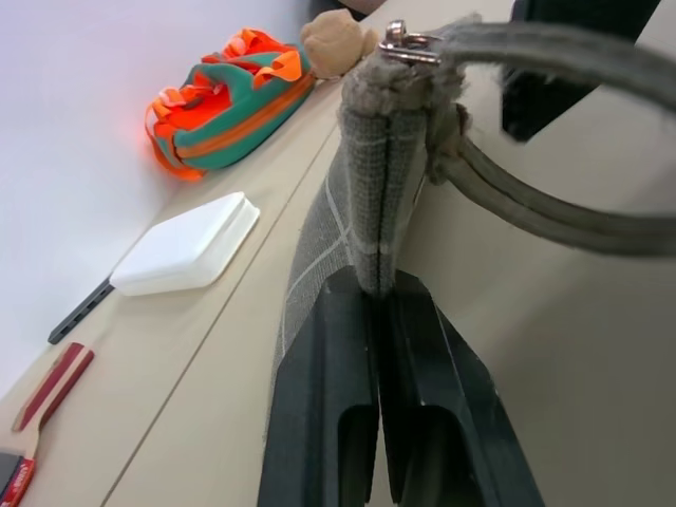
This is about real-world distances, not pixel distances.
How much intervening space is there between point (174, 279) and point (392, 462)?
0.297m

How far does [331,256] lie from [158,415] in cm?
17.7

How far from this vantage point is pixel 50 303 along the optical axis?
0.537m

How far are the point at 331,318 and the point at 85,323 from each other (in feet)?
1.720

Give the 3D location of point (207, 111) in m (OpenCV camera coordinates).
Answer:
(-0.171, -0.200, 0.573)

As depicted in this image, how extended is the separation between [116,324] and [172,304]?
10.8 centimetres

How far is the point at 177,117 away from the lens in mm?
596

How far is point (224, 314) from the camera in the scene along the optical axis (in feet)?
0.914

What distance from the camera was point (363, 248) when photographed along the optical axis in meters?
0.072

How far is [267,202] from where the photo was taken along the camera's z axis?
37.2cm

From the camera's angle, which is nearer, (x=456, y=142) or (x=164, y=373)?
(x=456, y=142)

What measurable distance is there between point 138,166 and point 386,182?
654 millimetres

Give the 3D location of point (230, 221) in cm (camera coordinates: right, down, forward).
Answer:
(-8.1, -2.8, 33.6)

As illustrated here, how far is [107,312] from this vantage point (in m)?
0.467

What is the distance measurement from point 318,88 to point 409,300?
0.520 m

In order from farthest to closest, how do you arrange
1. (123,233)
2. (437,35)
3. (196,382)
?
(123,233) > (196,382) > (437,35)

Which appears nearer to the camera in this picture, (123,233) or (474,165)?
(474,165)

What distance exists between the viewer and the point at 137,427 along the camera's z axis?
25.1cm

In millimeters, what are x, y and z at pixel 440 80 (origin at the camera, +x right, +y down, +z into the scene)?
(16, -26, 60)

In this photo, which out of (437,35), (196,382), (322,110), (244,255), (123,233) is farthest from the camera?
(123,233)

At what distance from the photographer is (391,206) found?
0.221ft

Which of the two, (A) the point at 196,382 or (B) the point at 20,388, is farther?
(B) the point at 20,388

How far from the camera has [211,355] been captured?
0.830ft
